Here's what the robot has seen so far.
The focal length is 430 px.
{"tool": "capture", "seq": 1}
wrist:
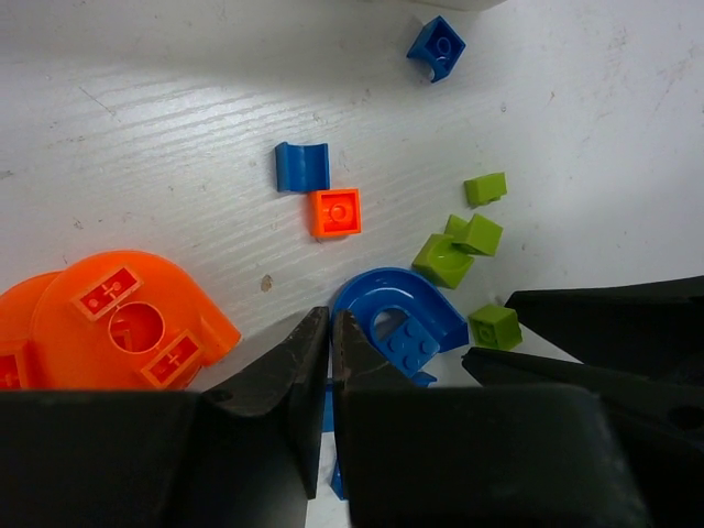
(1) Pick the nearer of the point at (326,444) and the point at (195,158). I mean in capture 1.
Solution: The point at (195,158)
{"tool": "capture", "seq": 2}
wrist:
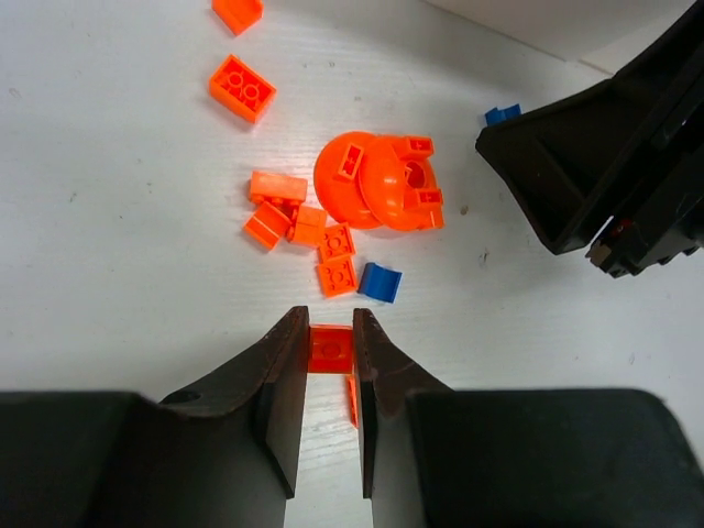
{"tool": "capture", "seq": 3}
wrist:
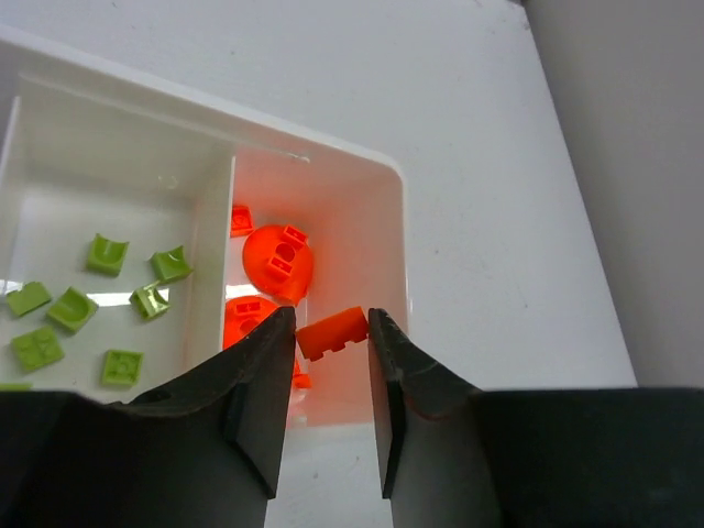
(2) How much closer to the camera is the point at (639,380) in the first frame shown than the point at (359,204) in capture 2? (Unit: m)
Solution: 0.072 meters
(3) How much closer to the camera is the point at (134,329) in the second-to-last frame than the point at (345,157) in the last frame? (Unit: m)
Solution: 0.044 meters
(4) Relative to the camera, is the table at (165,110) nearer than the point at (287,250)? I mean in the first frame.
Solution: Yes
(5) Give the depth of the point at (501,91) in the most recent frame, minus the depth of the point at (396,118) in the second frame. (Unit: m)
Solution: 0.281 meters
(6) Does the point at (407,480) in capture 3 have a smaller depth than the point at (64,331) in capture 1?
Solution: Yes
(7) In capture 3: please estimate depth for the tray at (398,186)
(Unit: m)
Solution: Approx. 0.235 meters
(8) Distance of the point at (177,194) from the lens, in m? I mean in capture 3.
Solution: Approx. 0.246 meters
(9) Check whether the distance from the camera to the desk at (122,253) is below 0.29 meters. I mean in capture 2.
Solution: Yes
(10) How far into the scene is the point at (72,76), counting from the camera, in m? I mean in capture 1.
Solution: Approx. 0.119 meters
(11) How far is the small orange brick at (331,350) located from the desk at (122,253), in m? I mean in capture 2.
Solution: Approx. 0.103 meters
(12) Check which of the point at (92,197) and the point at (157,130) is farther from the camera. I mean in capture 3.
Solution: The point at (92,197)
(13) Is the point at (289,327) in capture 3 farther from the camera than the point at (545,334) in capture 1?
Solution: No
